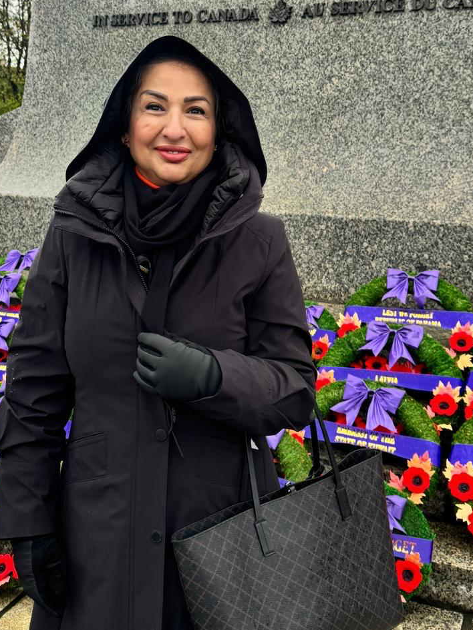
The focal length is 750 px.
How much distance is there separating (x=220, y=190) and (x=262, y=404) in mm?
430

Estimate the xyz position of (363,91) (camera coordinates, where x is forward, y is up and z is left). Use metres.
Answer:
(4.41, 1.34, -0.76)

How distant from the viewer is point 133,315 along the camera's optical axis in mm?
1478

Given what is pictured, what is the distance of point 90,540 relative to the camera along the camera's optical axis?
58.1 inches

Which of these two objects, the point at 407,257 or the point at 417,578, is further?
the point at 407,257

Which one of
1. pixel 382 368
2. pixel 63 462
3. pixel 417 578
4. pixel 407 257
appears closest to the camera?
pixel 63 462

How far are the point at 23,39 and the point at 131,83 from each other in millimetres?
28942

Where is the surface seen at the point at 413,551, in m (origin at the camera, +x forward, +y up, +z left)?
(2.50, -0.74, -0.56)

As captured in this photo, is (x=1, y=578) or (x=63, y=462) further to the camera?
(x=1, y=578)

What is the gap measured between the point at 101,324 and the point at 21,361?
0.20 meters

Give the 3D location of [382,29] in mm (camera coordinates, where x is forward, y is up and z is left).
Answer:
(4341, 1701, -872)

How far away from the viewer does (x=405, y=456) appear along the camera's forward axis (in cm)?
282

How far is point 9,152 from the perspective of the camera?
5.31m

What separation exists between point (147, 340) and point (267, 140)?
3.47 metres

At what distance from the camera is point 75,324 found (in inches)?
58.7

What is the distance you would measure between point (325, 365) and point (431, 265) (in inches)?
43.2

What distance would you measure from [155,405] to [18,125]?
439 centimetres

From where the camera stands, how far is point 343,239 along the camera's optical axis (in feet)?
13.8

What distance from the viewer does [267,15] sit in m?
4.59

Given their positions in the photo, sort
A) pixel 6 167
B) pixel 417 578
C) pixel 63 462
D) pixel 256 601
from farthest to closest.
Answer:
pixel 6 167 > pixel 417 578 > pixel 63 462 > pixel 256 601

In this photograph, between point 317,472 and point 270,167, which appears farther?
point 270,167

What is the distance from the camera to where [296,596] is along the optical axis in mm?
1389

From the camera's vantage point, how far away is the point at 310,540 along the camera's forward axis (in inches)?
55.7
